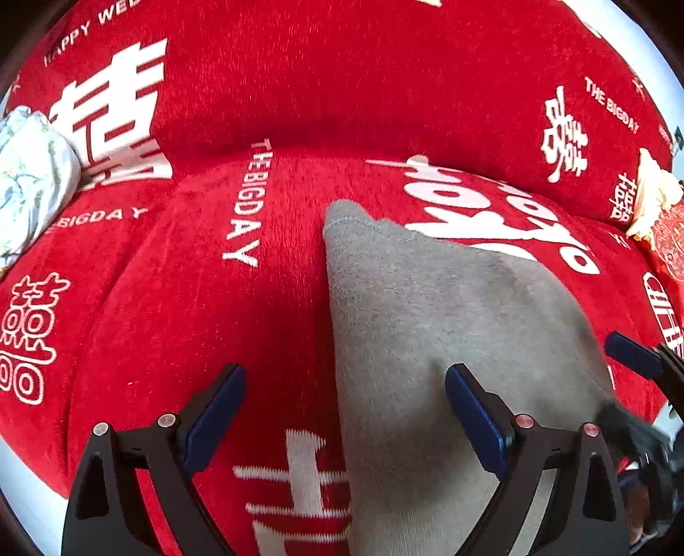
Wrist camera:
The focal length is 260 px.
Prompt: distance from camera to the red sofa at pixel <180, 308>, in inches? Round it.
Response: 7 in

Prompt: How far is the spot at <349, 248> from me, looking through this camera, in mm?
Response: 164 mm

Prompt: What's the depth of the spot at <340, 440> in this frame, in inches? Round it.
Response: 5 in

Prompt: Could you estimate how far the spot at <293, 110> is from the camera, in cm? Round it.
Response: 29 cm

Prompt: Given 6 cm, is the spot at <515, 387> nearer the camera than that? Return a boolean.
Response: False

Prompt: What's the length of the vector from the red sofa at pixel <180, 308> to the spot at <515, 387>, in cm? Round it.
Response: 24 cm

